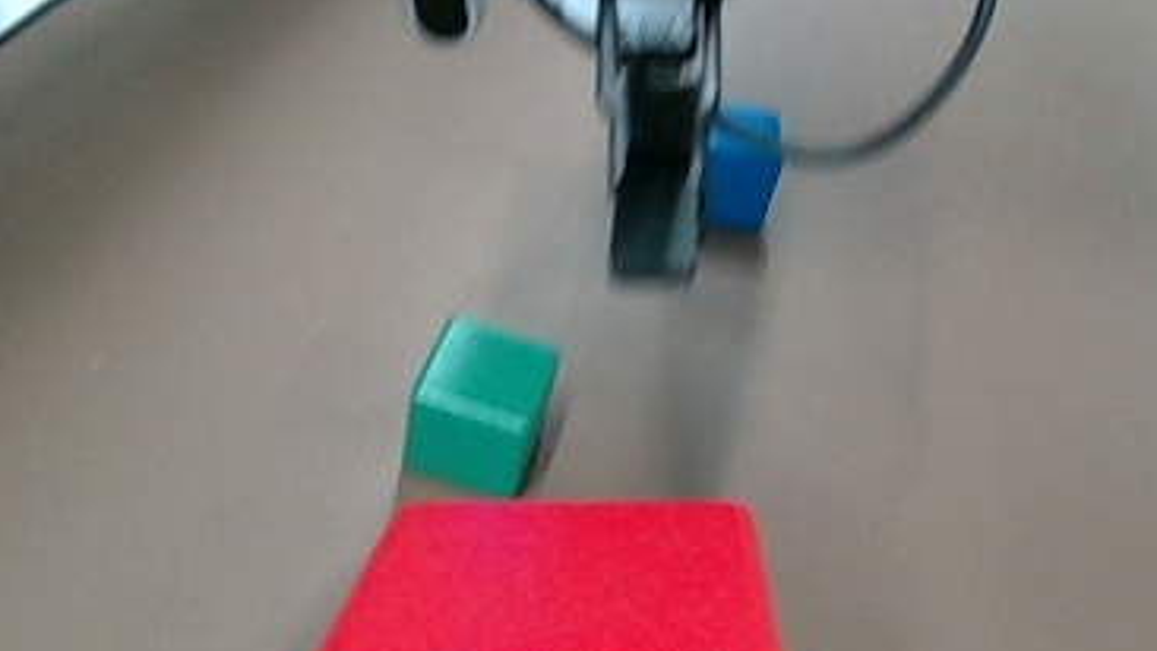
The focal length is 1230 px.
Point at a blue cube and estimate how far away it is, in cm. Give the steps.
Location: (741, 172)
Edges: (737, 231), (751, 105)
Apparent size = √((751 − 737)² + (231 − 105)²) = 127 px
Actual size ≈ 7.1 cm
Depth = focal length × actual size ÷ apparent size = 1230 × 7.1 ÷ 127 = 68.8 cm
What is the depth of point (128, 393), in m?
0.520
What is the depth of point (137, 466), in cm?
49.3
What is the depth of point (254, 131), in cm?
67.7
